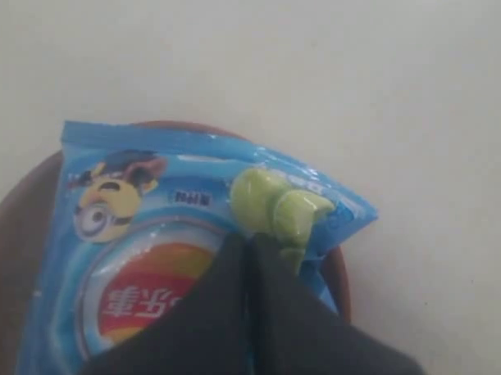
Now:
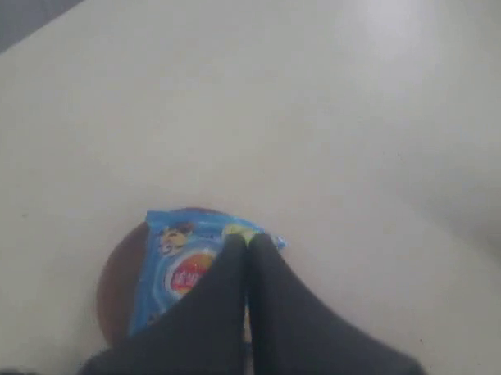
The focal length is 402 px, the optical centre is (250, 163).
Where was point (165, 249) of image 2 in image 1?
[89, 222]
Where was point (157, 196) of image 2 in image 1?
[109, 93]
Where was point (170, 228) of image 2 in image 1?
[107, 169]
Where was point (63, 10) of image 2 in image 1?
out of view
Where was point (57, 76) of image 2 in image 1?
out of view
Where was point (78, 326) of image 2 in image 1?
out of view
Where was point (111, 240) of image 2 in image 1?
[13, 174]
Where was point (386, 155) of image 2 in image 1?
out of view
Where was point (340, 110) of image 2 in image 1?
out of view
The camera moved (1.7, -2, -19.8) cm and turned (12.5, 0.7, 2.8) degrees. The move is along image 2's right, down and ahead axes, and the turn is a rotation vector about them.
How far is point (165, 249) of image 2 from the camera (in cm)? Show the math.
In image 1: (89, 222)
Lens distortion: small
With the camera's turn undone = (89, 222) rotated by (-12.5, -0.7, -2.8) degrees = (79, 325)
Disparity in x = 79 - 165 = -86 px
Pixels from centre = 79 - 250 = -171 px
Depth = (focal length * move right - pixels from centre * move ahead) / disparity = (402 * 1.7 - (-171) * (-19.8)) / (-86) = (683.4 - 3385.8) / (-86) = -2702.4 / (-86) = 31.4 cm
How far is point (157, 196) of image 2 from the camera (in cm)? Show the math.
In image 1: (109, 93)
Lens distortion: small
With the camera's turn undone = (109, 93) rotated by (-12.5, -0.7, -2.8) degrees = (104, 188)
Disparity in x = 104 - 157 = -53 px
Pixels from centre = 104 - 250 = -146 px
Depth = (focal length * move right - pixels from centre * move ahead) / disparity = (402 * 1.7 - (-146) * (-19.8)) / (-53) = (683.4 - 2890.8) / (-53) = -2207.4 / (-53) = 41.6 cm
